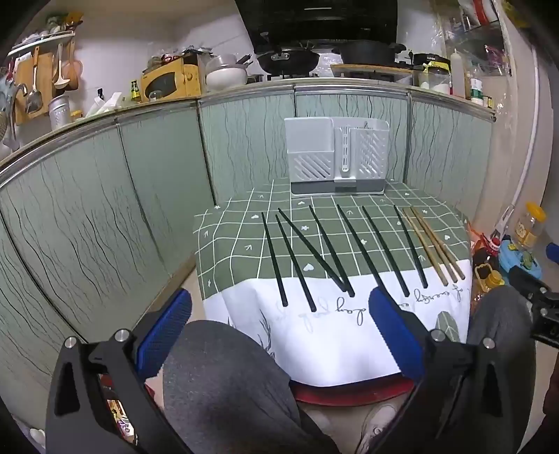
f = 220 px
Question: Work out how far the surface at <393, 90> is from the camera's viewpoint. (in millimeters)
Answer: roughly 591 millimeters

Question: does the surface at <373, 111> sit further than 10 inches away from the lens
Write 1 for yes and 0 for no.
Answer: 1

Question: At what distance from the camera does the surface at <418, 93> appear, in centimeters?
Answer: roughly 55.2 centimeters

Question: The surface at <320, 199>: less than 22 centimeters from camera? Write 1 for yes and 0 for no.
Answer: 0

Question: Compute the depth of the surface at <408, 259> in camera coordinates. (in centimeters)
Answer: roughly 29.9 centimeters

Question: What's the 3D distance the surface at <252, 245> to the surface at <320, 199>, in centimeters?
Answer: roughly 21.1 centimeters

